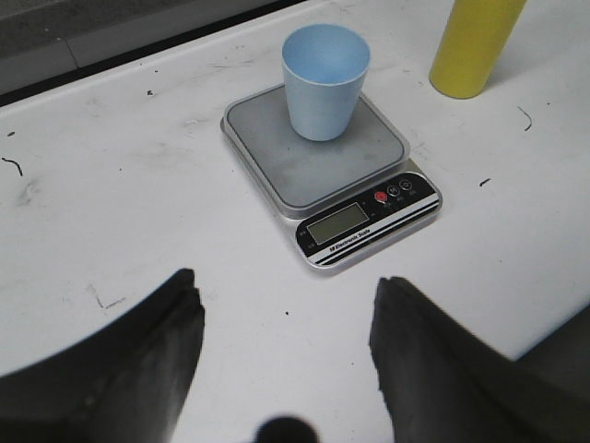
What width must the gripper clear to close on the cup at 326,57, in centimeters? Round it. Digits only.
6
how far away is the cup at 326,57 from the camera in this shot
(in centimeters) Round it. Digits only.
41
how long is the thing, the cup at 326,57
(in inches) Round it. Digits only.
4
